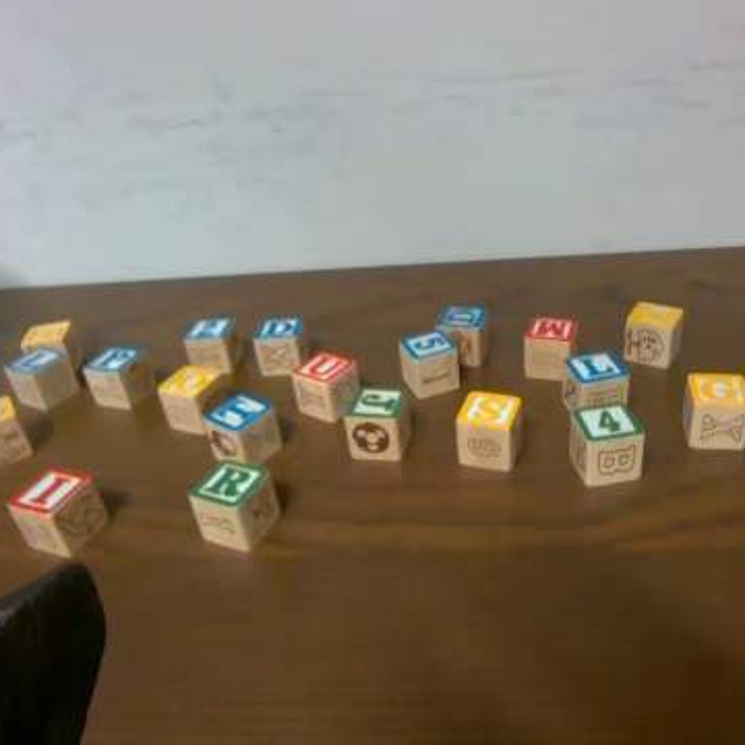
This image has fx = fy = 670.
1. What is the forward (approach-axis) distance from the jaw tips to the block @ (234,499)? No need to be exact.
roughly 19 centimetres
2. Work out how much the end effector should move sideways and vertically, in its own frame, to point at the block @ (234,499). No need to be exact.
left: 9 centimetres; down: 12 centimetres
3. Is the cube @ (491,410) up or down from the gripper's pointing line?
down
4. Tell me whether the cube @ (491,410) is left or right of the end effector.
right
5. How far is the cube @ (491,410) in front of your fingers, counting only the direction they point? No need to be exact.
roughly 25 centimetres
